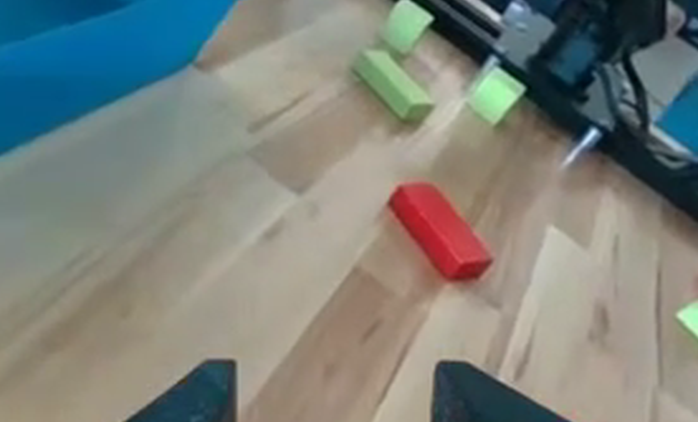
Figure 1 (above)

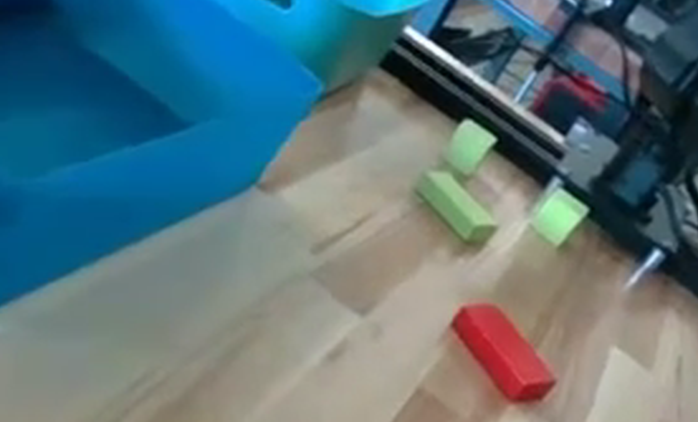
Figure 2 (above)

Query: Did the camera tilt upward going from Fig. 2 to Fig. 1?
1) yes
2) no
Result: 2
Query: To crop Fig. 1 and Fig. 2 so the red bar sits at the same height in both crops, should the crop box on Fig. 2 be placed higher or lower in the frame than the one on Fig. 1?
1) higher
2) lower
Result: 2
